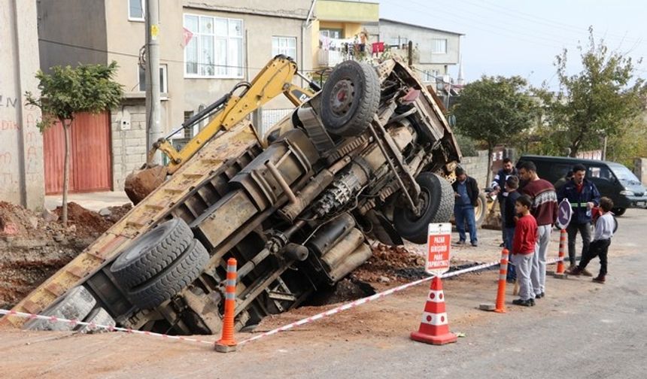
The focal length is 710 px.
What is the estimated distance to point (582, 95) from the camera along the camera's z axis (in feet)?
84.2

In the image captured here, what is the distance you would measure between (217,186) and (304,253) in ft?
4.89

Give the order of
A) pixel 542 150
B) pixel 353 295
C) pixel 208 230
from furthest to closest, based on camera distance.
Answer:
pixel 542 150 → pixel 353 295 → pixel 208 230

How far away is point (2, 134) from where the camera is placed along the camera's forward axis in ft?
48.1

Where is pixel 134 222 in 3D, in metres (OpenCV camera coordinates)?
(-2.54, 0.45, 9.58)

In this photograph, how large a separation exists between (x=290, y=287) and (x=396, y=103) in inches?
123

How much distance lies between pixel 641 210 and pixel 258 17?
1572 centimetres

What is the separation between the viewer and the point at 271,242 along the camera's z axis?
30.9 ft

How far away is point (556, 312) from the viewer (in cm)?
914

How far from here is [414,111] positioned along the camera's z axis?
10.5 meters

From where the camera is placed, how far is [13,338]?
750cm

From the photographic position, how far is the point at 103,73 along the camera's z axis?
14102 millimetres

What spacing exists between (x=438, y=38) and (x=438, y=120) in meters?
60.5

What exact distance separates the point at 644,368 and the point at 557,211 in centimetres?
447

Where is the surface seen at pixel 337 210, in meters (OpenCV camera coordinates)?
(0.19, 0.28, 9.78)

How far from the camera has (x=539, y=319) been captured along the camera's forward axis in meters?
8.73

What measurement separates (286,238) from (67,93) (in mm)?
6564

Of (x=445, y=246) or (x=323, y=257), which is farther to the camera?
(x=323, y=257)

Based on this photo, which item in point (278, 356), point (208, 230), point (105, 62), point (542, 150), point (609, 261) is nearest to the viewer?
point (278, 356)

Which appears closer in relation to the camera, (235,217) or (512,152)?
(235,217)

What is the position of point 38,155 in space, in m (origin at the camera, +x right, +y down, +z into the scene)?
(-6.09, -0.73, 15.23)

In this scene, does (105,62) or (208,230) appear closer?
(208,230)

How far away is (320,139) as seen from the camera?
9727 mm
